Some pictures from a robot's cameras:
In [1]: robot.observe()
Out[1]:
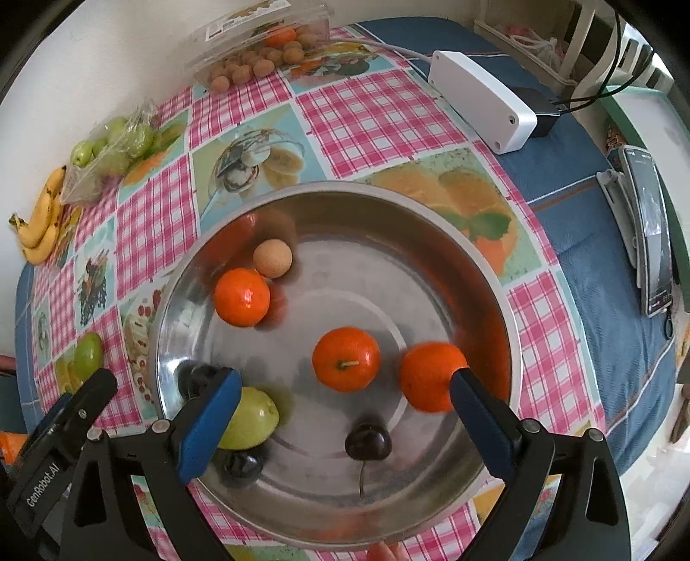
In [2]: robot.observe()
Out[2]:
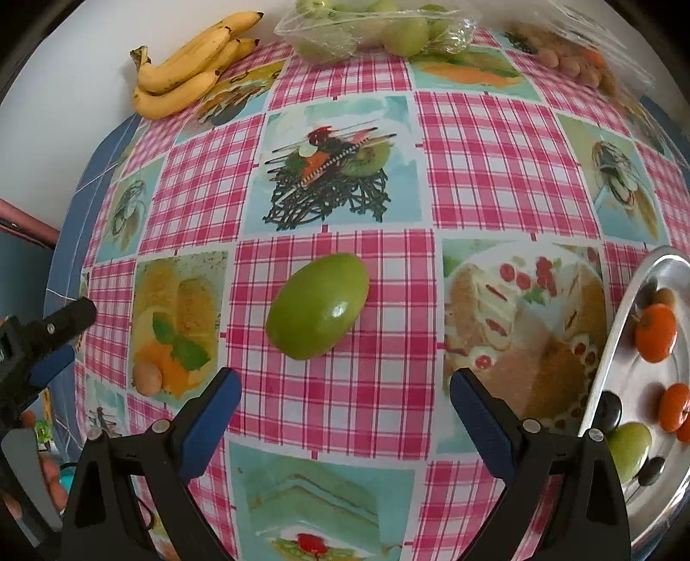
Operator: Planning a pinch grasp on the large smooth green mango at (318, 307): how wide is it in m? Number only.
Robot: 0.035
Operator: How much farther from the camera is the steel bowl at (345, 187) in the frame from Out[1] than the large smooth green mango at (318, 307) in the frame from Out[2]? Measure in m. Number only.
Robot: 0.038
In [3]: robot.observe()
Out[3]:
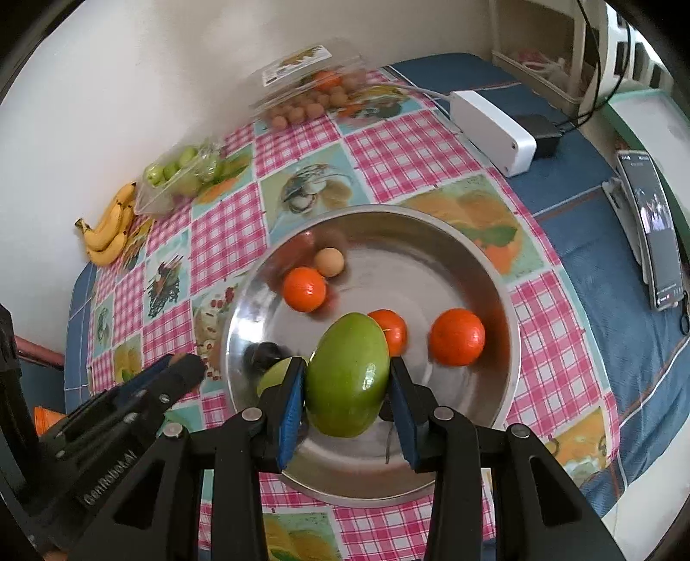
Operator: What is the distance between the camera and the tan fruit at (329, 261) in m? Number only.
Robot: 0.220
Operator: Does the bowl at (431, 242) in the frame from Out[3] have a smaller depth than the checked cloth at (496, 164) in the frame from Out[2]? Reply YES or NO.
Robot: NO
